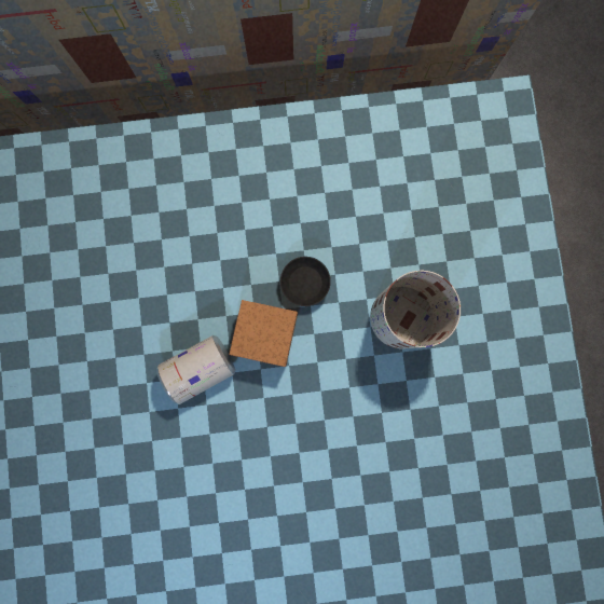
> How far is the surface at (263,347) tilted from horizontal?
approximately 0 deg
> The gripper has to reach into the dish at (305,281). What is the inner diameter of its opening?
approximately 3.2 inches
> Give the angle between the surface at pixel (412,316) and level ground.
approximately 0 deg
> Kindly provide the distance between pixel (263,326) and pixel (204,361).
approximately 4.3 inches
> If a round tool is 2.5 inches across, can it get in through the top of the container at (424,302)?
yes
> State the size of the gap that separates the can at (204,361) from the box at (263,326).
approximately 0.3 inches
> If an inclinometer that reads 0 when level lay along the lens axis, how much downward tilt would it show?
approximately 84 deg
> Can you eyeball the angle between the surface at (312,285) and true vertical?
approximately 90 deg
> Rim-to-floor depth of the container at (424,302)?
approximately 6.6 inches
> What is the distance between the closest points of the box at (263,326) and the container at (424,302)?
approximately 4.9 inches
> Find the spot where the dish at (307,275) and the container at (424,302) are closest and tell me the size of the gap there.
approximately 3.1 inches
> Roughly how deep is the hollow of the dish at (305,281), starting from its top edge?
approximately 0.9 inches
